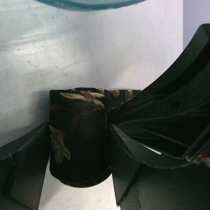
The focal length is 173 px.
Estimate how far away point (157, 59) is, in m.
0.39
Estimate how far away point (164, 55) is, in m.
0.44
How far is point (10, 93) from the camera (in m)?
0.12
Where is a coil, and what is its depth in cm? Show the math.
Position in the image: (78, 140)
Opposite edges: (95, 88), (95, 184)
Apparent size = 184 - 88 = 96 px
Real size ≈ 7.2 cm
Distance = focal length × real size / apparent size = 173 × 7.2 / 96 = 13.0 cm
